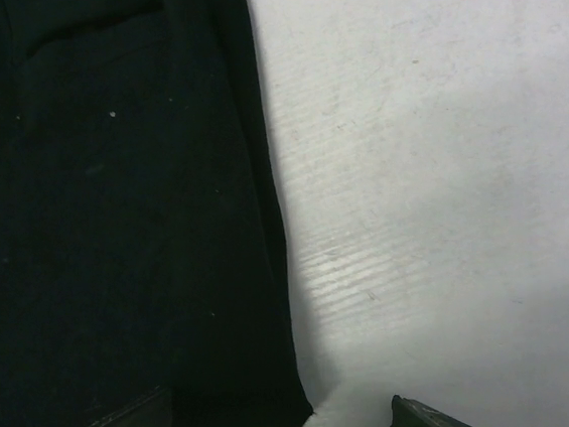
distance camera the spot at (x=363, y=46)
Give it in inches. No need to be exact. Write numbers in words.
Six inches.
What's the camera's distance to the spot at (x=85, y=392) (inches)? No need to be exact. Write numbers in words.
Seven inches.
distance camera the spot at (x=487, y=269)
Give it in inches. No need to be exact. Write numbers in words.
Five inches.
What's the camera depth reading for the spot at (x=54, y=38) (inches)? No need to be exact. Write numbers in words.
Seven inches.
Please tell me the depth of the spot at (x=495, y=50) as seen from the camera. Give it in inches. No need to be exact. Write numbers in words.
Six inches.
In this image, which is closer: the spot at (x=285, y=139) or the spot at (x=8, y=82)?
The spot at (x=285, y=139).
